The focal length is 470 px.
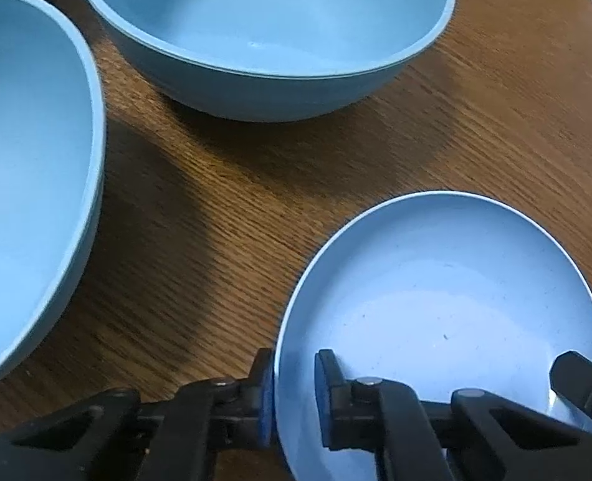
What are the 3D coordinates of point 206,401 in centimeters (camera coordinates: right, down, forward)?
(-1.9, 3.4, 9.2)

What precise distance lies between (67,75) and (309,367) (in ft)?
0.416

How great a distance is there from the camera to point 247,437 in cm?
9.7

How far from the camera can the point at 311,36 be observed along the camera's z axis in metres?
0.212

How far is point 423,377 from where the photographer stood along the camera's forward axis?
0.171 meters

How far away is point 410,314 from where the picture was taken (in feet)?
0.583

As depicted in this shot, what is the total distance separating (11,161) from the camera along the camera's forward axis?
0.525ft

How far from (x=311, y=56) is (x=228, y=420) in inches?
6.80

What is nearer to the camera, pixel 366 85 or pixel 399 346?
pixel 366 85

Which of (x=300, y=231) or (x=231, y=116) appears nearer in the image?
(x=231, y=116)

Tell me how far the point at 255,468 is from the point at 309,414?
0.031 meters

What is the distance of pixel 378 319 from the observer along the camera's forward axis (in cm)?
17.5

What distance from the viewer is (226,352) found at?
0.170 meters

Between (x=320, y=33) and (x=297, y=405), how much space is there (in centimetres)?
16.9

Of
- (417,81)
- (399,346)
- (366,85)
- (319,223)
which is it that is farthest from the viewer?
(417,81)

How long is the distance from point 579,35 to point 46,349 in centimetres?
39.4

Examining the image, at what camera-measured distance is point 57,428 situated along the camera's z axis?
0.077 metres

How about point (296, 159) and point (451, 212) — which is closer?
point (451, 212)

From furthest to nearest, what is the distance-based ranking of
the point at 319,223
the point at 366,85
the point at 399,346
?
the point at 319,223, the point at 399,346, the point at 366,85

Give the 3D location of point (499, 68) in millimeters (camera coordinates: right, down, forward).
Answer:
(122, -104, 248)

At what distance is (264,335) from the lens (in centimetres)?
17.5

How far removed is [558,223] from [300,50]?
0.161m

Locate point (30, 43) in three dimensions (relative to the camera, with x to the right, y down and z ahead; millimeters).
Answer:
(-90, -68, 130)
